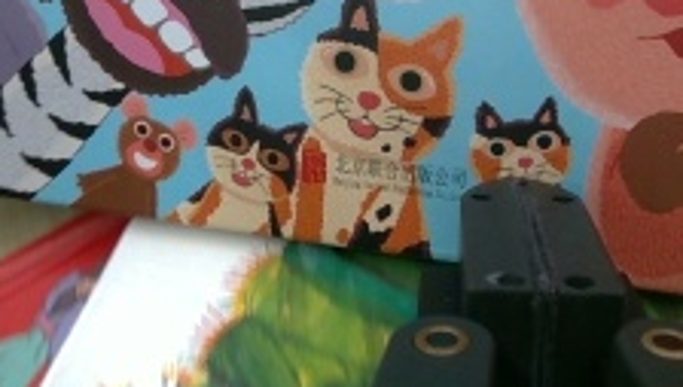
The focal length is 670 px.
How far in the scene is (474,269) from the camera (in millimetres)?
71

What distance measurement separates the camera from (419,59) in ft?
0.350

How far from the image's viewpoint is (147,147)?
12.9 cm

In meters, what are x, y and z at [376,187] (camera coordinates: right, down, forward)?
(0.006, -0.001, 0.117)

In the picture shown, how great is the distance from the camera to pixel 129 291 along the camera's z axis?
0.462 ft

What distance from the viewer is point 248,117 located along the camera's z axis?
12.0cm

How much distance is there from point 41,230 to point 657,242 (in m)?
0.137

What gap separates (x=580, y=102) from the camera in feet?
0.331

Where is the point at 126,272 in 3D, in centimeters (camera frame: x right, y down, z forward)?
(-4.3, 1.6, 14.3)

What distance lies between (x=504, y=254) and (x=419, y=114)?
4.2 centimetres

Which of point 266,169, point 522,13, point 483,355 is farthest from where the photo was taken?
point 266,169

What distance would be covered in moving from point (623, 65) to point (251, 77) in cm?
6.2

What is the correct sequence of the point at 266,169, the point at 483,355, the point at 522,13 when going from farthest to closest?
1. the point at 266,169
2. the point at 522,13
3. the point at 483,355

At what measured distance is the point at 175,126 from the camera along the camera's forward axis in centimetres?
12.5

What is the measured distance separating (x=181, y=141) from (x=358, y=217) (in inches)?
1.38

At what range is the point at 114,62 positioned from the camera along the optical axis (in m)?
0.124

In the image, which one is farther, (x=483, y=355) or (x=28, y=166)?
(x=28, y=166)

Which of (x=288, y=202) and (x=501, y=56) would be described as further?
(x=288, y=202)

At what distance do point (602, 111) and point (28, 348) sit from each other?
117 millimetres

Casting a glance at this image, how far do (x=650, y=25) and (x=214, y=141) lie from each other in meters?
0.076

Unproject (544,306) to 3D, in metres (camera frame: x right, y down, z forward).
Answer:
(0.021, 0.012, 0.065)

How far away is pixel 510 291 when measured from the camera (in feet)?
0.217

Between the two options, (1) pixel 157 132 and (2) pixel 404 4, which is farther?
(1) pixel 157 132
